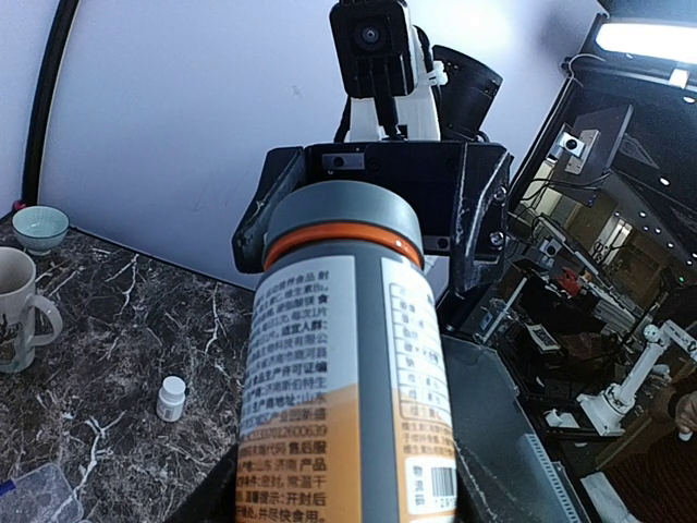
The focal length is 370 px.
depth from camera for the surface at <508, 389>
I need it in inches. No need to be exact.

33 inches.

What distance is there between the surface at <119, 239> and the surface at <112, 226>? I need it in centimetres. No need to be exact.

3 centimetres.

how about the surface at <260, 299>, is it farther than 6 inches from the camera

No.

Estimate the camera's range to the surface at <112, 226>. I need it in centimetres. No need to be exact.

71 centimetres.

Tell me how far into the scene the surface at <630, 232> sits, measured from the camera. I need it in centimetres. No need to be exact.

382 centimetres.

